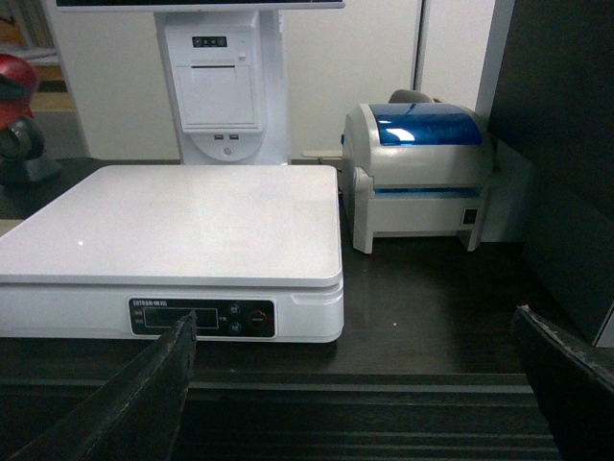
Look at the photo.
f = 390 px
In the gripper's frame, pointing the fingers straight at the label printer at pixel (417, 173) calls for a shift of 11.2 cm right and 9.7 cm down.
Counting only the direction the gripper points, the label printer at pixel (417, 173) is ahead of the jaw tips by 37.4 cm.
